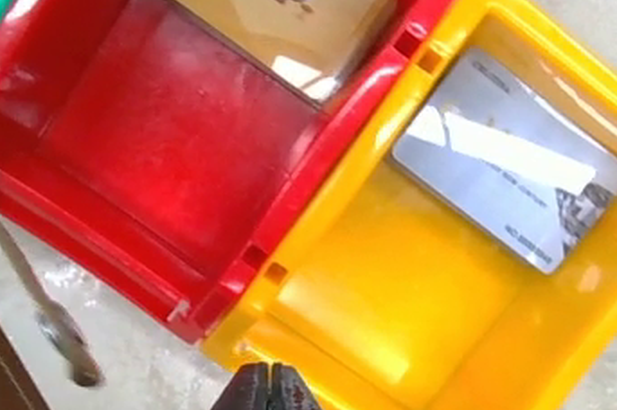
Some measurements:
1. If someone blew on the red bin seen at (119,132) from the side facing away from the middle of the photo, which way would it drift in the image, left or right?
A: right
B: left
A
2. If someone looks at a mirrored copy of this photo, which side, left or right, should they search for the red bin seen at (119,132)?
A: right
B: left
A
